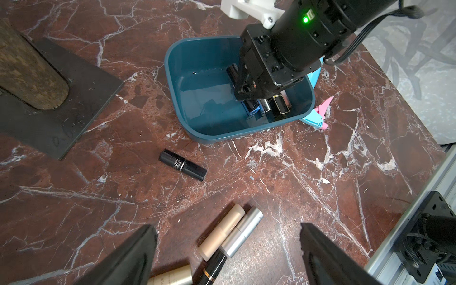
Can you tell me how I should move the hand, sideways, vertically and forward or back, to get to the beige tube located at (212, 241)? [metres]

0.020 m left, then 0.133 m down, then 0.080 m forward.

